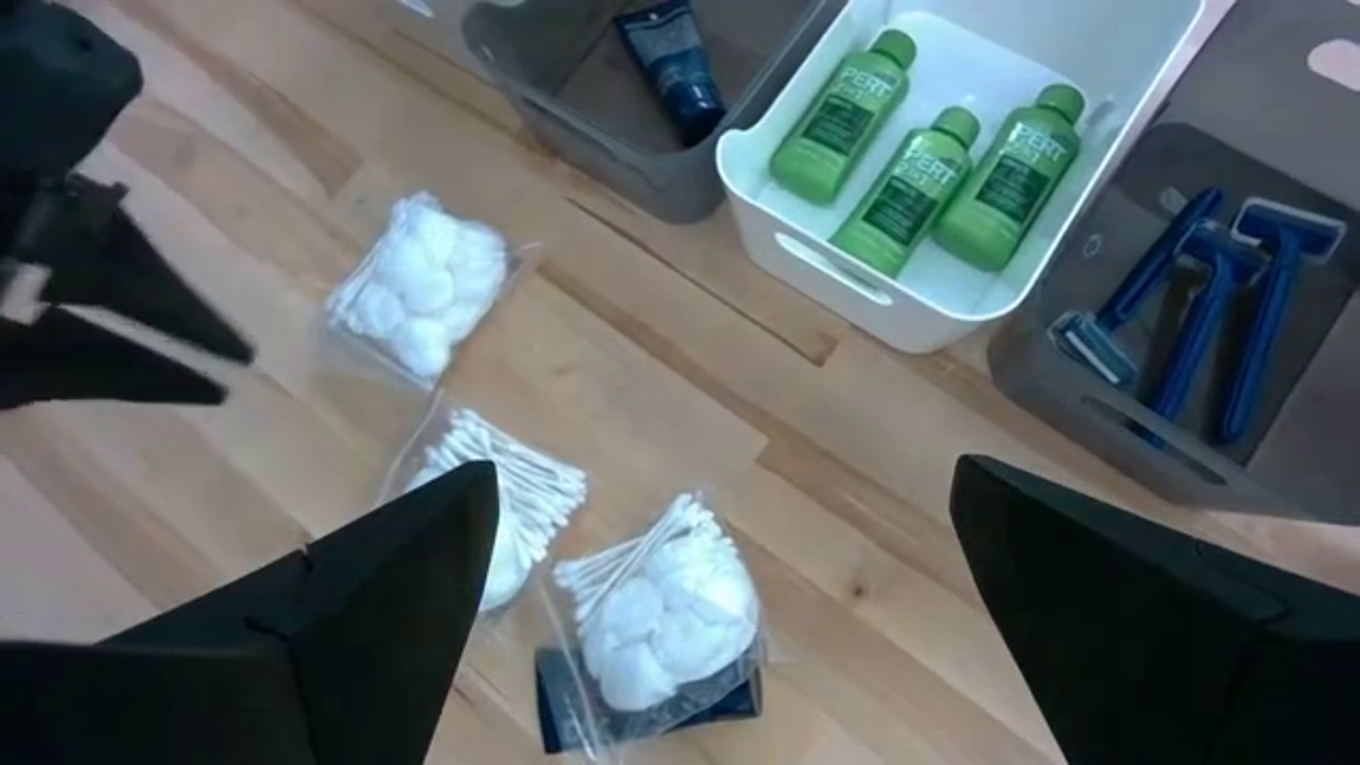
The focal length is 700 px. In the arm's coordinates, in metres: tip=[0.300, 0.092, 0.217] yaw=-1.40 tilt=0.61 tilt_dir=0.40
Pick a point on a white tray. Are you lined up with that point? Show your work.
White tray: pixel (967, 147)
Going straight down, the gripper lands at: (776, 530)
Offset right in the picture ~ 0.100 m
Offset up in the picture ~ 0.186 m
Picture right, in the arm's axes = (cos(yaw), sin(yaw)) = (cos(-1.40), sin(-1.40)) = (0.170, -0.985)
Picture up, in the arm's axes = (-sin(yaw), cos(yaw)) = (0.985, 0.170)
Move = offset right * picture right + offset up * picture up = 0.100 * (0.170, -0.985) + 0.186 * (0.985, 0.170) = (0.200, -0.067) m
New position = tip + move = (0.300, 0.092) + (0.200, -0.067) = (0.500, 0.025) m
Length of the move = sqrt(0.200**2 + (-0.067)**2) = 0.211 m
Lined up (within 0.02 m)? 0.211 >= 0.02, so no
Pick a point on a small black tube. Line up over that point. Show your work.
Small black tube: pixel (670, 60)
Going straight down, the gripper lands at: (776, 530)
Offset right in the picture ~ -0.048 m
Offset up in the picture ~ 0.244 m
Picture right, in the arm's axes = (cos(yaw), sin(yaw)) = (cos(-1.40), sin(-1.40)) = (0.170, -0.985)
Picture up, in the arm's axes = (-sin(yaw), cos(yaw)) = (0.985, 0.170)
Move = offset right * picture right + offset up * picture up = -0.048 * (0.170, -0.985) + 0.244 * (0.985, 0.170) = (0.232, 0.089) m
New position = tip + move = (0.300, 0.092) + (0.232, 0.089) = (0.532, 0.181) m
Length of the move = sqrt(0.232**2 + 0.089**2) = 0.248 m
Lined up before the move (within 0.02 m)? 0.248 >= 0.02, so no
